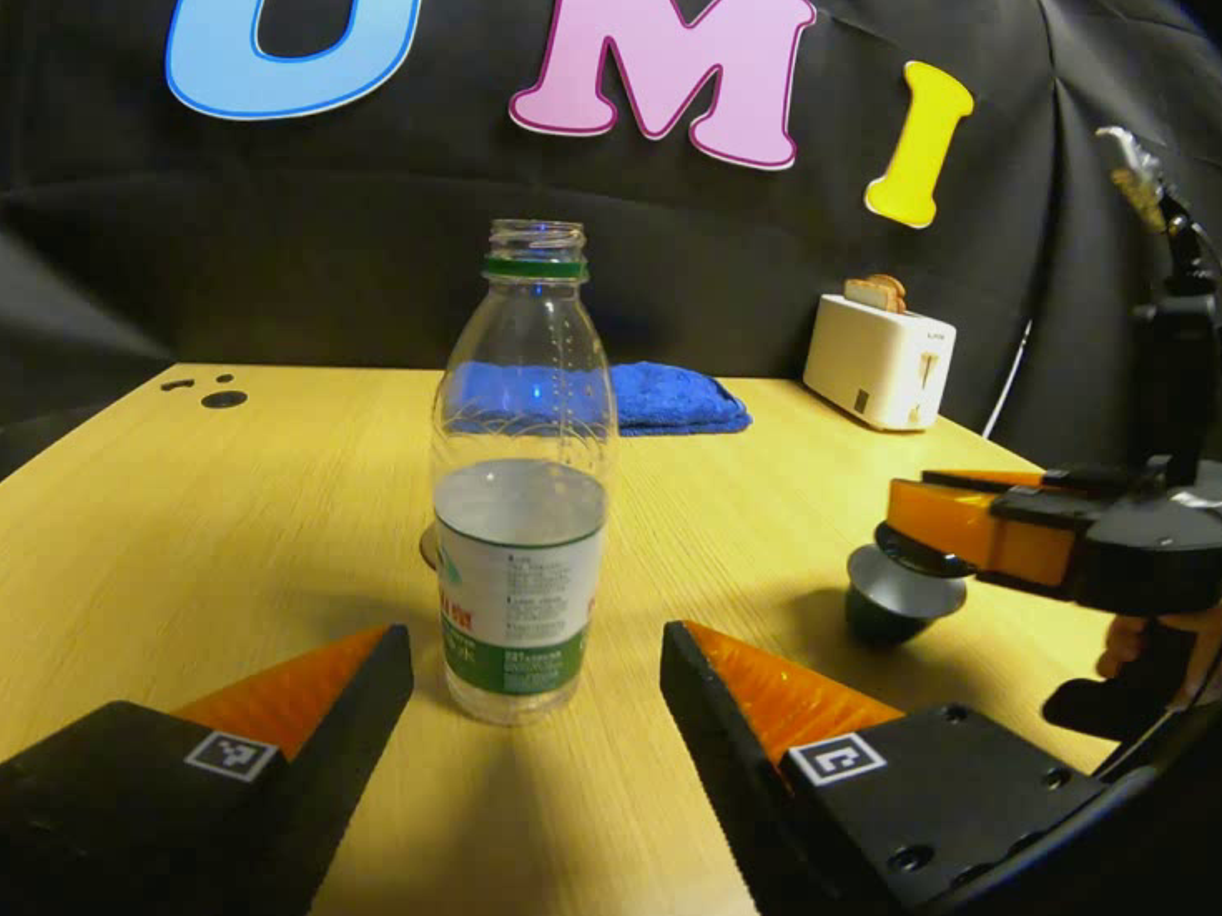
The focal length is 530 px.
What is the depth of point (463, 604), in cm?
17.0
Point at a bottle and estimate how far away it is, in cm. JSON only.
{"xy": [522, 409], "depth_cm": 14.8}
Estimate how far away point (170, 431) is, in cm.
41.5
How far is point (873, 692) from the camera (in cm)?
20.3
